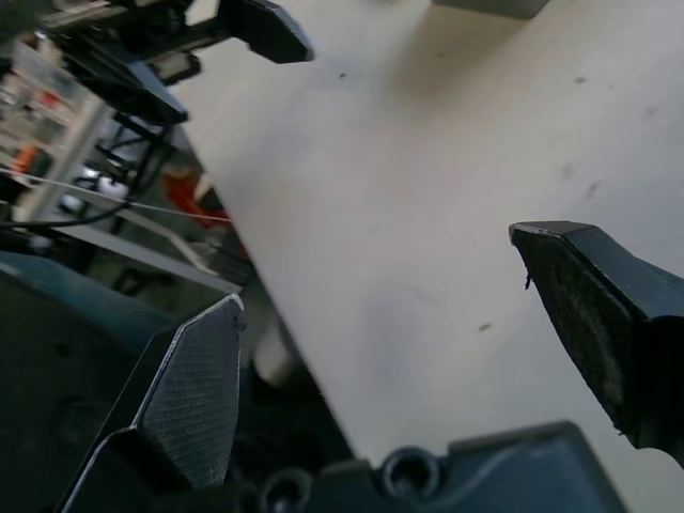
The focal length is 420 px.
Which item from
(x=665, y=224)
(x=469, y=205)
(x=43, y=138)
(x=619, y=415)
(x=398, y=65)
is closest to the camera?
(x=619, y=415)

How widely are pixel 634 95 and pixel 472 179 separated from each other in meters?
0.06

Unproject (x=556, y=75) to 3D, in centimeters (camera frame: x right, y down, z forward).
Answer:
(8.7, -7.2, 16.7)

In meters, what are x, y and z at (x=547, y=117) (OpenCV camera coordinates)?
(0.079, -0.053, 0.159)

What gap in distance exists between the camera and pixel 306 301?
17.9 centimetres

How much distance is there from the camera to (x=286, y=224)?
21.1cm

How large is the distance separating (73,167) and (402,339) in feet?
3.56

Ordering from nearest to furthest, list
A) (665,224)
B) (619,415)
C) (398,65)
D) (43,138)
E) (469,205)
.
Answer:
(619,415) < (665,224) < (469,205) < (398,65) < (43,138)

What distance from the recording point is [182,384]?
74 millimetres

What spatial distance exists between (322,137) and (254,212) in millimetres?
55

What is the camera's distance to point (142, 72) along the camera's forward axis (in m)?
0.22

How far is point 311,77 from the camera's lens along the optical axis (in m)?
0.27

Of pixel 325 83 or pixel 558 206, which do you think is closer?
pixel 558 206

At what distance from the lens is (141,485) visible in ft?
0.20

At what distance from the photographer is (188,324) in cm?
8.5

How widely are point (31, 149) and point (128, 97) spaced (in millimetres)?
1064

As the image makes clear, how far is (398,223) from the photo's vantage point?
0.568 feet

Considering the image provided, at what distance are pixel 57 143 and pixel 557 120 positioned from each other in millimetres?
1190

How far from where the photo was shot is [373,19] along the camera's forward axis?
0.864 feet

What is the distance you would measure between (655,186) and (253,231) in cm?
17.2

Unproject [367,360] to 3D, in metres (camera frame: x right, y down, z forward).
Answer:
(0.009, 0.038, 0.150)

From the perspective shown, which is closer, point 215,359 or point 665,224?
point 215,359

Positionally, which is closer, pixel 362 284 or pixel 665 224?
pixel 665 224
